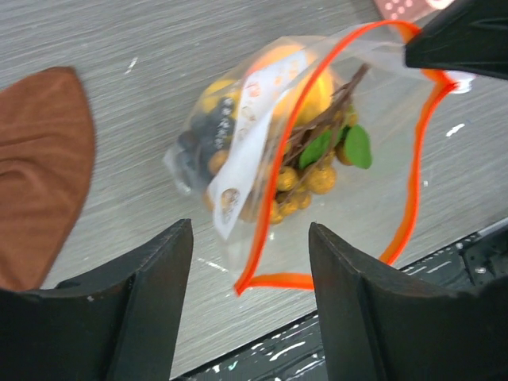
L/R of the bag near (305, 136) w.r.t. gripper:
right
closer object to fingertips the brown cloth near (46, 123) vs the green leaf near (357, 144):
the green leaf
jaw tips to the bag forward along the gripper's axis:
11 centimeters
